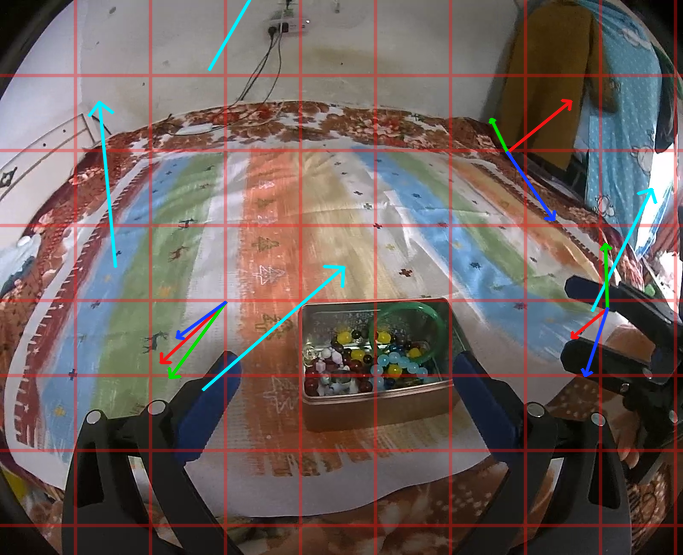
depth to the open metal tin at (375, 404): 17.3 cm
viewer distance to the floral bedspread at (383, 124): 94.4 cm
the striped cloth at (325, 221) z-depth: 44.1 cm
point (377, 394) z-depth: 16.9 cm
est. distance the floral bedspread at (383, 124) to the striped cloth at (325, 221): 77.0 cm
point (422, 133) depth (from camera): 97.3 cm
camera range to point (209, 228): 39.3 cm
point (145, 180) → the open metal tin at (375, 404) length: 74.7 cm
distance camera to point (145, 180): 51.2 cm
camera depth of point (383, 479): 14.9 cm
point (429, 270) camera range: 37.8 cm
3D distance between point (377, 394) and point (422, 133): 112.1 cm
